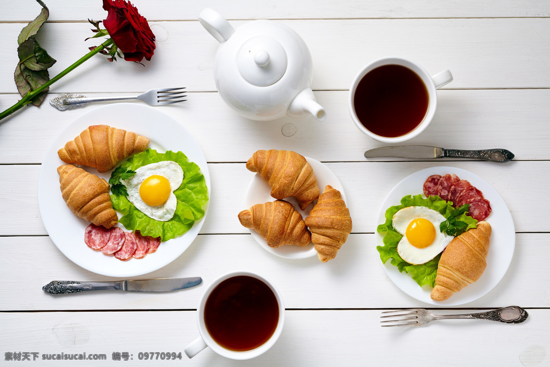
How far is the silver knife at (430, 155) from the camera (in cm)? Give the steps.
Edge pixels: (368, 151), (514, 155)
Physical span across the line of sight ≈ 19.7 cm
Span in pixels = sqrt((514 - 368)^2 + (155 - 151)^2) = 146 px
Focal length ≈ 730 px
Depth = focal length * physical span / span in pixels = 730 * 19.7 / 146 = 98.5 cm
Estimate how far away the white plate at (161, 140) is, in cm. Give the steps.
Edge pixels: (124, 102), (124, 277)
Physical span across the line of sight ≈ 23.3 cm
Span in pixels = 277 - 102 = 175 px
Depth = focal length * physical span / span in pixels = 730 * 23.3 / 175 = 97.2 cm
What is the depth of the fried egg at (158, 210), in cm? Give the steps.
Edge pixels: (120, 180), (182, 180)
Physical span across the line of sight ≈ 8.4 cm
Span in pixels = 182 - 120 = 62 px
Depth = focal length * physical span / span in pixels = 730 * 8.4 / 62 = 98.9 cm
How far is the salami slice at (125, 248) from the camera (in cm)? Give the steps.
Edge pixels: (132, 232), (118, 258)
Physical span across the line of sight ≈ 4.0 cm
Span in pixels = sqrt((132 - 118)^2 + (258 - 232)^2) = 30 px
Depth = focal length * physical span / span in pixels = 730 * 4.0 / 30 = 97.3 cm
